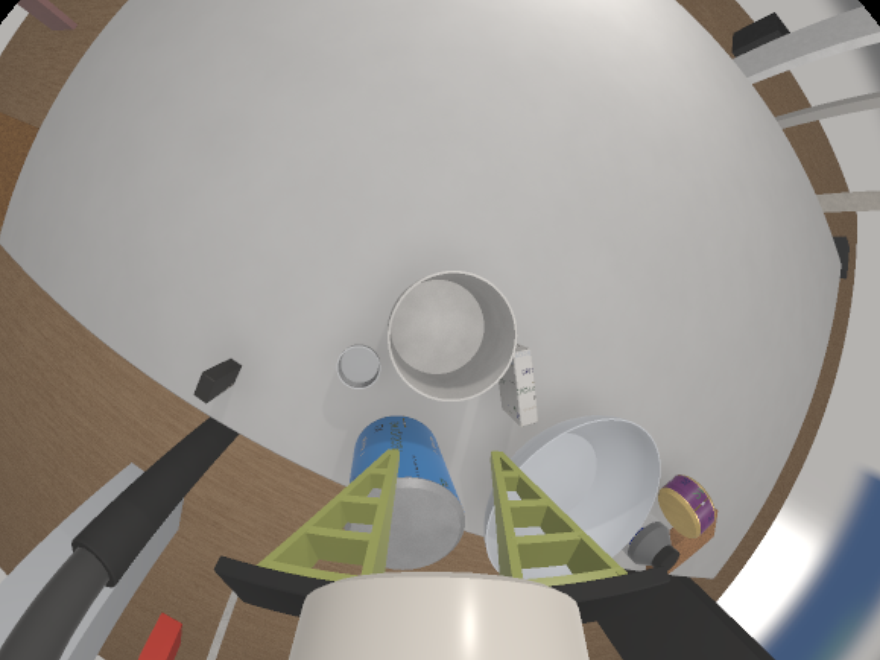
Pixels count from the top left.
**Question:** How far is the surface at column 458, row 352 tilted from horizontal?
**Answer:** Approximately 0°.

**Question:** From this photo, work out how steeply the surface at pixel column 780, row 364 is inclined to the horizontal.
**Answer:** Approximately 0°.

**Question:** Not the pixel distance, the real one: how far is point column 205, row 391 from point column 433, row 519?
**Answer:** Approximately 17.8cm.

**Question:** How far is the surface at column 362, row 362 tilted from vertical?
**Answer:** Approximately 90°.

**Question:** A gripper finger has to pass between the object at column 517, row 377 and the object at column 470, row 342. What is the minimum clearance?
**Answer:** Approximately 0.8cm.

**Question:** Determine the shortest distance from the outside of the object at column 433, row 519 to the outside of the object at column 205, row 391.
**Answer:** Approximately 11.6cm.

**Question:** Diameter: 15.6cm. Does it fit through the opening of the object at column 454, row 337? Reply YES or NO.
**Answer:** NO.

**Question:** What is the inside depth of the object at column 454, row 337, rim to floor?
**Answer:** Approximately 6.4cm.

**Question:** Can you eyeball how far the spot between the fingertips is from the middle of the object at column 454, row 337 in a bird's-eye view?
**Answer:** Approximately 4.2cm.

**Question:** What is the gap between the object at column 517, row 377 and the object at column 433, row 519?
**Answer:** Approximately 6.4cm.

